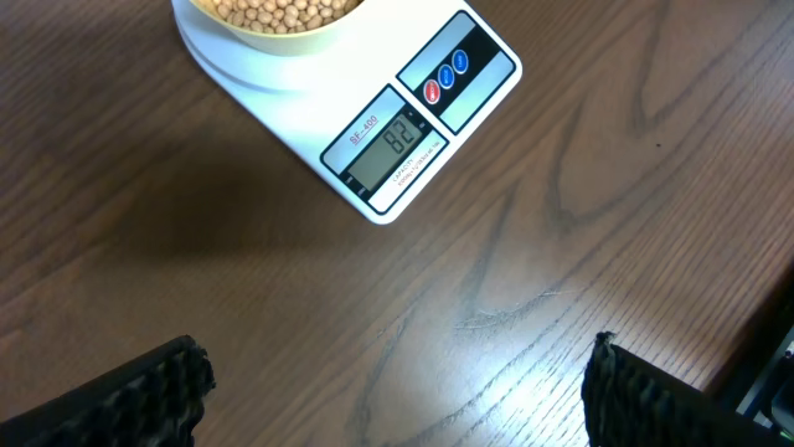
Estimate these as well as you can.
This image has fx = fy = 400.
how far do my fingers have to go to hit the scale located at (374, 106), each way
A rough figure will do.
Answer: 17 mm to the left, 26 mm up, 196 mm forward
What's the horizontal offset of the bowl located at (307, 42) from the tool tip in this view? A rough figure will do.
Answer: 50 mm to the left
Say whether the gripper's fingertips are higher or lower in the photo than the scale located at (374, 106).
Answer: lower
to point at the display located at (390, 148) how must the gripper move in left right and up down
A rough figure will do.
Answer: 6 mm to the left, 1 mm up
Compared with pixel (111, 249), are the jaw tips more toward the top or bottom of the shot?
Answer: bottom
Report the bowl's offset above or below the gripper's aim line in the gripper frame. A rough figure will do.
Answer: 65 mm up
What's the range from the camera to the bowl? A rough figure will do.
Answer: 216 mm
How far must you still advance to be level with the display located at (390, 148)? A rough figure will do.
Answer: 186 mm
